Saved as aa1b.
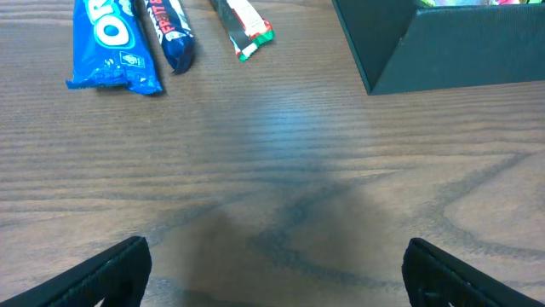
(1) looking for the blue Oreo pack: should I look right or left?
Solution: Left
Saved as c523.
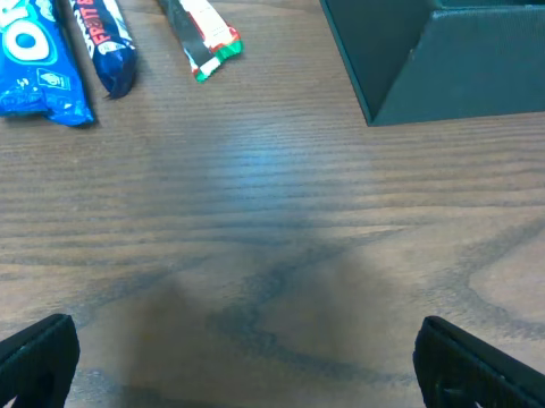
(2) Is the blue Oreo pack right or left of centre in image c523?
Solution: Left
